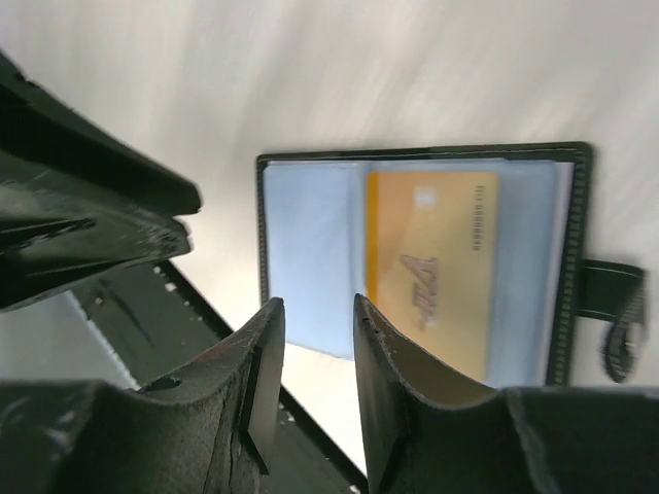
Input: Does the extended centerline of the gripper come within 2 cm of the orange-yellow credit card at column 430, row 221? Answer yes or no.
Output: No
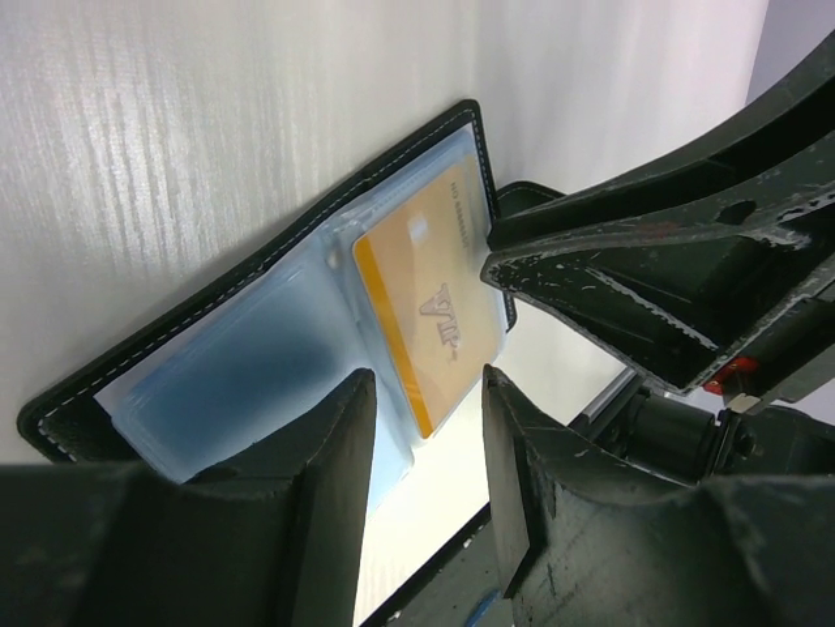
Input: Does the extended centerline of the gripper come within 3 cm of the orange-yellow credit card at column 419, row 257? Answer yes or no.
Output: Yes
